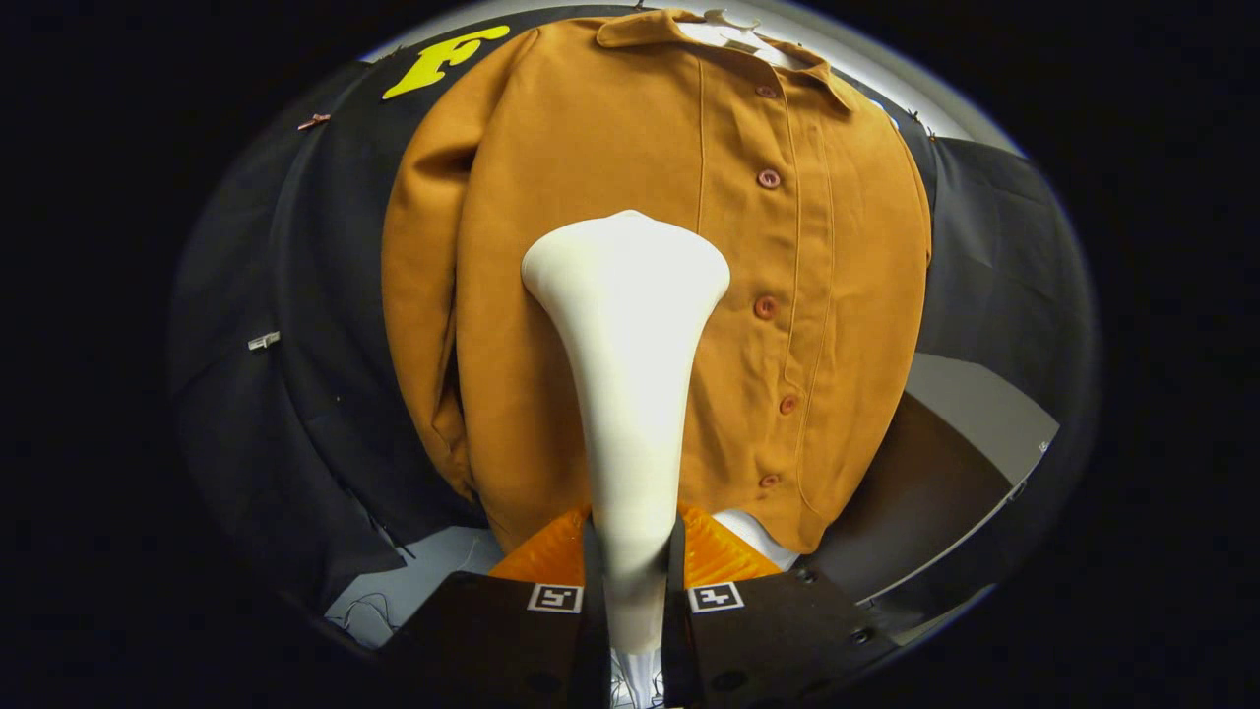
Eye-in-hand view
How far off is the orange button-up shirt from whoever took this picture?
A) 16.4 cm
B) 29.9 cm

A

